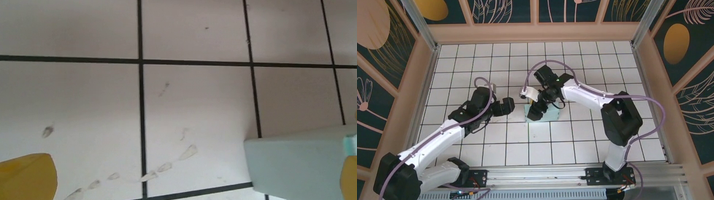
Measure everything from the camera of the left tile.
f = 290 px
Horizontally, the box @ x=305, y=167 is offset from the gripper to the right.
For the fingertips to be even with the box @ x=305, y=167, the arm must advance 62 millimeters.
